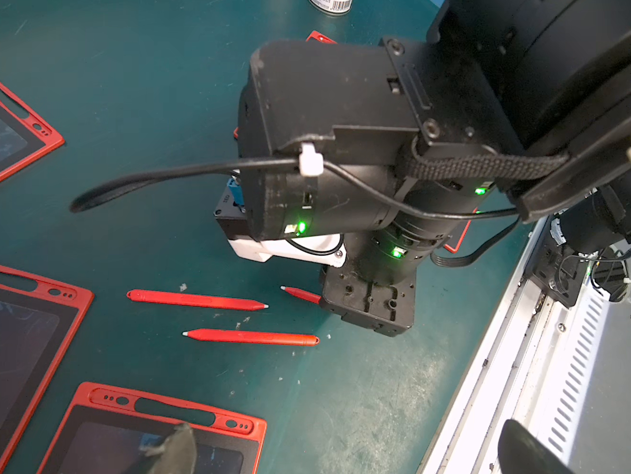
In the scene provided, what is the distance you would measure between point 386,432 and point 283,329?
12.5 cm

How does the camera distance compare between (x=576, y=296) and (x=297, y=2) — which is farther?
(x=297, y=2)

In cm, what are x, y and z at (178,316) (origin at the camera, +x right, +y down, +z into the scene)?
(-11.5, 6.4, 28.4)

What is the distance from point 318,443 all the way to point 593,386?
0.319 metres

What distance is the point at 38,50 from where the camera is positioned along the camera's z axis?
14.43 inches

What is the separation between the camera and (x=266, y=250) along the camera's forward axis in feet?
0.736

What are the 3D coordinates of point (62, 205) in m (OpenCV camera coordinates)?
(-0.220, -0.026, 0.305)

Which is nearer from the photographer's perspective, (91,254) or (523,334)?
(91,254)

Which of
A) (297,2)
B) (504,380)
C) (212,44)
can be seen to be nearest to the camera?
(504,380)

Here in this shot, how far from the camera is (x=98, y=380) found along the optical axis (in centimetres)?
25.6

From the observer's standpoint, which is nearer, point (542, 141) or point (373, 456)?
point (542, 141)

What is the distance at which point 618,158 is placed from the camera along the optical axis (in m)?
0.098

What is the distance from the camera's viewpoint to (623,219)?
0.314 m

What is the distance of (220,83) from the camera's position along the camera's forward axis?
0.395 m

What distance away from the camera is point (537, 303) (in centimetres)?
36.3

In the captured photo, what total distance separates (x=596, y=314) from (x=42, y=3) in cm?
73.4

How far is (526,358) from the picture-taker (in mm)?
327

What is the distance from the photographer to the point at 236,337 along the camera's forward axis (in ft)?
0.933

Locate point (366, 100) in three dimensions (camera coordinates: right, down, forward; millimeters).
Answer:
(18, -42, 106)

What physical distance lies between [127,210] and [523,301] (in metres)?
0.432

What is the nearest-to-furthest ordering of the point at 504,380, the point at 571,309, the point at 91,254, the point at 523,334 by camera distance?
1. the point at 91,254
2. the point at 504,380
3. the point at 523,334
4. the point at 571,309

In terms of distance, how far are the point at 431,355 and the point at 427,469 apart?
91 mm

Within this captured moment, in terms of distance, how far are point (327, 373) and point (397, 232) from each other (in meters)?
0.166
